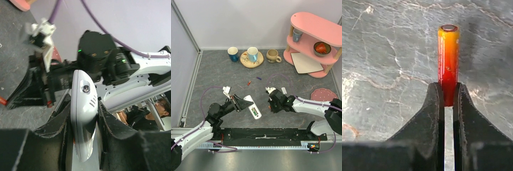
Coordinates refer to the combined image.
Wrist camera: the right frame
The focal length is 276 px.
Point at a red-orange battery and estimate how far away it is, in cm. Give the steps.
Pixel: (447, 52)
Edge pixels: (448, 24), (448, 106)
Span in pixels = 106 - 24 = 82 px
Physical span ≈ 4.2 cm
Distance = focal length · physical span / span in pixels = 276 · 4.2 / 82 = 14.1 cm
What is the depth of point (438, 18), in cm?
15.0
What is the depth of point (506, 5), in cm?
14.1
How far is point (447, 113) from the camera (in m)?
0.170
